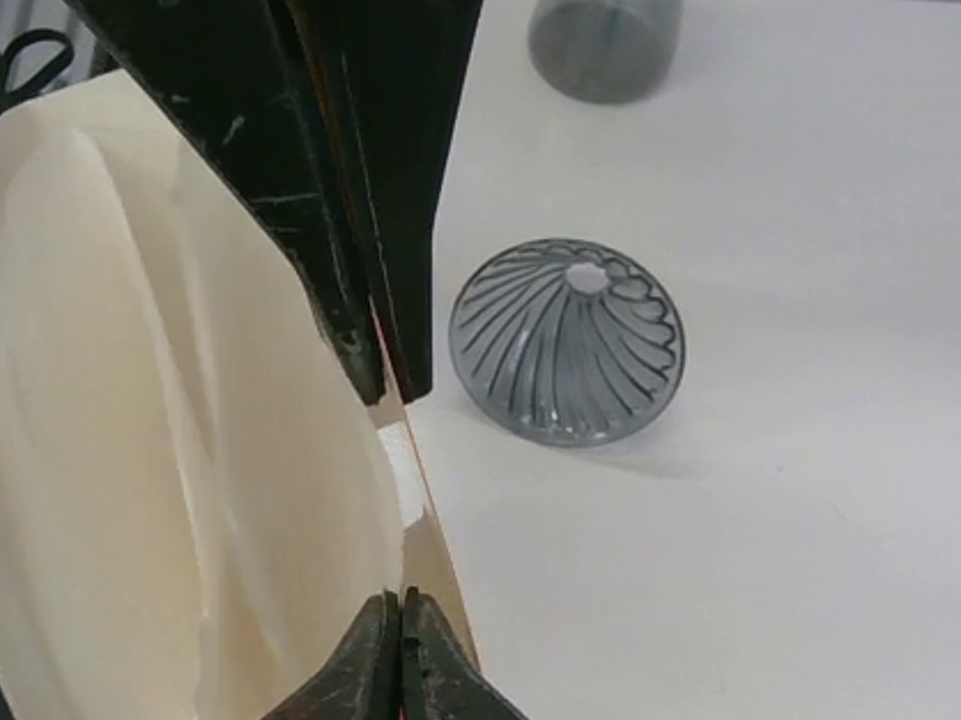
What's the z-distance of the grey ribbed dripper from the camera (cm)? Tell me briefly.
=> Somewhere near 46 centimeters.
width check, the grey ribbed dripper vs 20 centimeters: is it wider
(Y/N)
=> N
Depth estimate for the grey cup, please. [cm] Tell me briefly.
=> Close to 51 centimeters.
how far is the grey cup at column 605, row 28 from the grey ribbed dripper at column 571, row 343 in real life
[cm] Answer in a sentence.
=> It's about 20 centimeters.
